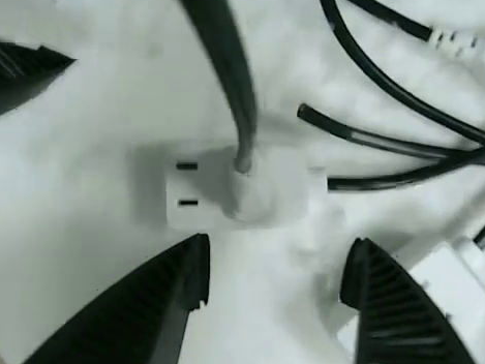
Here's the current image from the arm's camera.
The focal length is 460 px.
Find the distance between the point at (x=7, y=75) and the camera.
12.4 centimetres
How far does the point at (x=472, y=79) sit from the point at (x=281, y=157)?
7.5 centimetres
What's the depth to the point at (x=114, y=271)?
16.8 centimetres
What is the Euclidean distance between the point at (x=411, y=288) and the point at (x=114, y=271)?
10.5 centimetres
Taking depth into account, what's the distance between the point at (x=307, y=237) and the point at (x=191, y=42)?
8.2 centimetres
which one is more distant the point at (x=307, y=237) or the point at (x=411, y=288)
The point at (x=307, y=237)
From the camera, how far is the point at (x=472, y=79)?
16.7 centimetres
